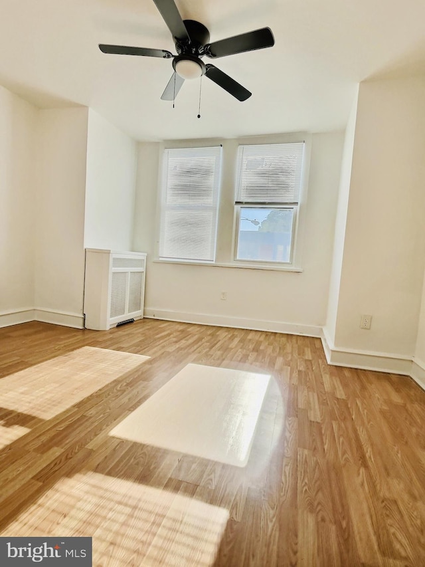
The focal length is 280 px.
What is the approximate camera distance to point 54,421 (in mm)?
1413

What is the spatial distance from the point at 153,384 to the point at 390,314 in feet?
6.93

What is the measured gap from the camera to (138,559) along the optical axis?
78cm

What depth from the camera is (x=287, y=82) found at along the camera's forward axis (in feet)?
8.33

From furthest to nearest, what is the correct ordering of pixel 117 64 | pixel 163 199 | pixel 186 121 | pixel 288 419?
pixel 163 199
pixel 186 121
pixel 117 64
pixel 288 419

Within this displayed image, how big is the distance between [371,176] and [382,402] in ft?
6.10

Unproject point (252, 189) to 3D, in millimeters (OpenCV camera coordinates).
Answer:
(536, -1249, 3738)

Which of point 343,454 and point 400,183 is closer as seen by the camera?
point 343,454

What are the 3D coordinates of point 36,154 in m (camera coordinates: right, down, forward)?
(-2.13, -1.56, 3.39)

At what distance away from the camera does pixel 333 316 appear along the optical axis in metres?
2.82

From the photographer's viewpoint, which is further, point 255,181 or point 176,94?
point 255,181

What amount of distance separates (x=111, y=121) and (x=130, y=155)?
1.80 feet

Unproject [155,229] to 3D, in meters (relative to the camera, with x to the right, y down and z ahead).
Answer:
(-0.85, -0.79, 4.13)

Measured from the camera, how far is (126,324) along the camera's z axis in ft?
11.9

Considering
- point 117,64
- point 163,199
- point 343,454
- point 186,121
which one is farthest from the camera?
point 163,199

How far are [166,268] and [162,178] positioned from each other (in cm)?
130

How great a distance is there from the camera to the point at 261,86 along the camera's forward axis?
2.61 metres

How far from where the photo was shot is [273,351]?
2.88 meters

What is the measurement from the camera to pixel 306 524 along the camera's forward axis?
3.04 ft

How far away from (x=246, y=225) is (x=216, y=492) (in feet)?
10.5

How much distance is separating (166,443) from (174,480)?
0.77ft

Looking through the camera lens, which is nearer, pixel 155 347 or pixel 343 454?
pixel 343 454

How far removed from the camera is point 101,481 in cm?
105
